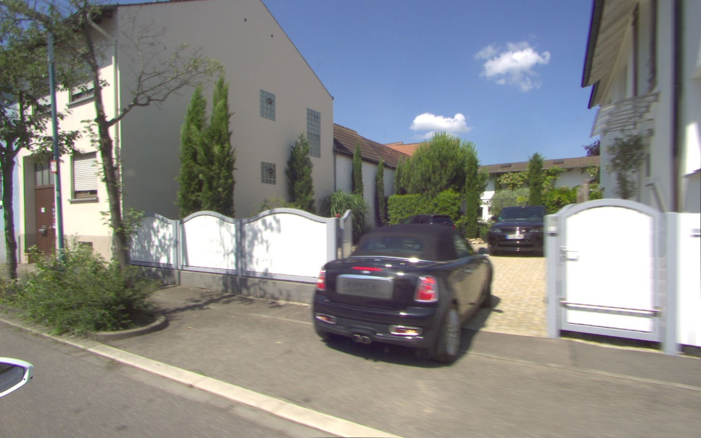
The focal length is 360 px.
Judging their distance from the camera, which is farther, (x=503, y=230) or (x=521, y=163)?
(x=521, y=163)

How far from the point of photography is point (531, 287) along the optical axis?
24.1ft

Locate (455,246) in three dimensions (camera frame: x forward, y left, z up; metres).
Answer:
(4.54, -1.33, -0.26)

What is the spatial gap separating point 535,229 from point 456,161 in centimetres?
912

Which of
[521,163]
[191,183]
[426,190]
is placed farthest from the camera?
[521,163]

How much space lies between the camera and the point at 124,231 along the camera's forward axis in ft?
17.9

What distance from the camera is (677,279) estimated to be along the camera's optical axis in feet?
12.4

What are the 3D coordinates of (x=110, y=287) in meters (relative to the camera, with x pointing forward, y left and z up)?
(4.93, 3.30, -0.82)

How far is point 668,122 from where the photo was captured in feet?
20.1

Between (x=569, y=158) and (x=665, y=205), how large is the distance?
26.9 m

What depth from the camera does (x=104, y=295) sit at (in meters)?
4.86

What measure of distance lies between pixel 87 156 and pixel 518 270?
40.9ft

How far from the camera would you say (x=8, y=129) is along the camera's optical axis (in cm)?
632

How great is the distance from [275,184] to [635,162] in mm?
11133

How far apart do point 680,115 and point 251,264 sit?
739 centimetres

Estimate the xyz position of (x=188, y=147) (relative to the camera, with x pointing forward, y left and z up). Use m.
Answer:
(9.63, 4.37, 2.02)

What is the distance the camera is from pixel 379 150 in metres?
24.0

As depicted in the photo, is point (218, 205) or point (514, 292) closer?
point (514, 292)

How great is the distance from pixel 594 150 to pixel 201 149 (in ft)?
184

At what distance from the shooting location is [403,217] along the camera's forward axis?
20.2 metres

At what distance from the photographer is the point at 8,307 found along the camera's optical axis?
6.11 metres

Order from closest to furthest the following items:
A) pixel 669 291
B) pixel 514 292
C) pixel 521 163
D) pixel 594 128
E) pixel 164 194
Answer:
pixel 669 291, pixel 514 292, pixel 594 128, pixel 164 194, pixel 521 163
